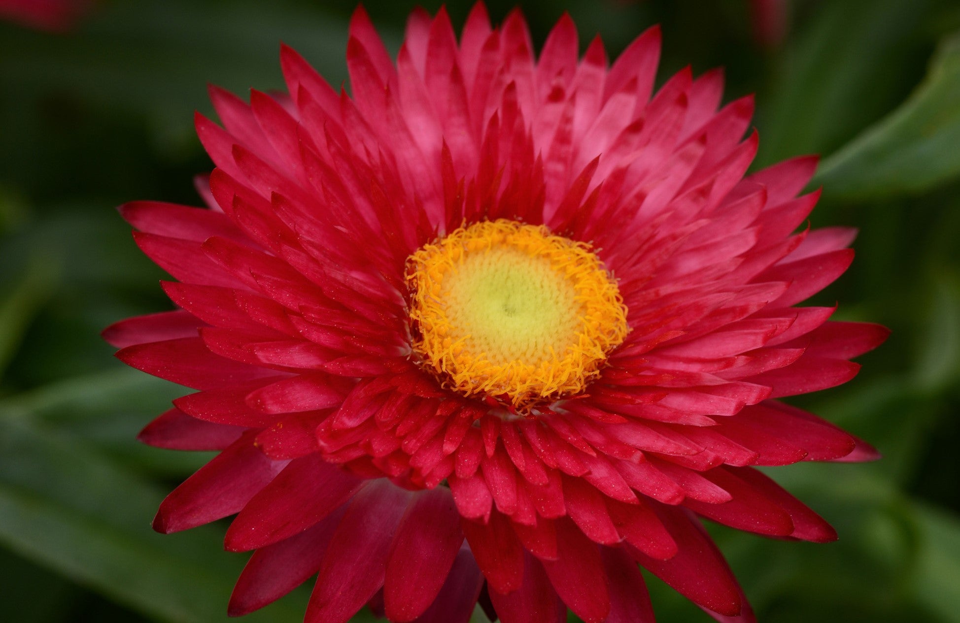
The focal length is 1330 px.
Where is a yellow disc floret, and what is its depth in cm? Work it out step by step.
Pixel: (513, 312)
Edges: (411, 291), (624, 337)
Size in the image = √((624 − 411)² + (337 − 291)²) = 218 px
Real size ≈ 1.9 cm
Depth = focal length × real size ÷ size in the image = 1330 × 1.9 ÷ 218 = 11.6 cm
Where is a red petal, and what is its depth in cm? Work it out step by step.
Pixel: (189, 363)
Edges: (118, 351), (276, 373)
Size in the image = √((276 − 118)² + (373 − 351)²) = 160 px
Real size ≈ 1.1 cm
Depth = focal length × real size ÷ size in the image = 1330 × 1.1 ÷ 160 = 9.1 cm
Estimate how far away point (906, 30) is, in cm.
14.8
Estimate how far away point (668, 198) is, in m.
0.111
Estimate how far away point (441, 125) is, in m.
0.111
